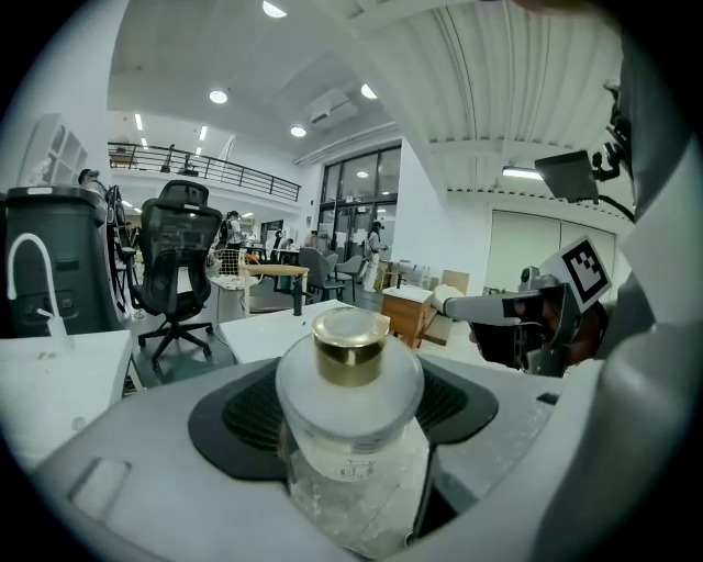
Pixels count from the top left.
### Tell me: pixel (265, 157) or the gold cap located at (350, 344), which is nearer the camera?
A. the gold cap located at (350, 344)
B. pixel (265, 157)
A

### What is the depth value of pixel (491, 216)?
A. 9.5 feet
B. 15.0 feet
A

### Tell me the distance from the viewpoint to pixel (495, 321).
A. 0.5 feet
B. 0.2 feet
C. 0.3 feet
A

### distance from camera to pixel (470, 194)?
A. 19.6 feet
B. 10.1 feet
B

### Report the depth value at pixel (298, 305).
A. 1.8 feet
B. 2.6 feet
C. 1.2 feet
D. 0.8 feet
B

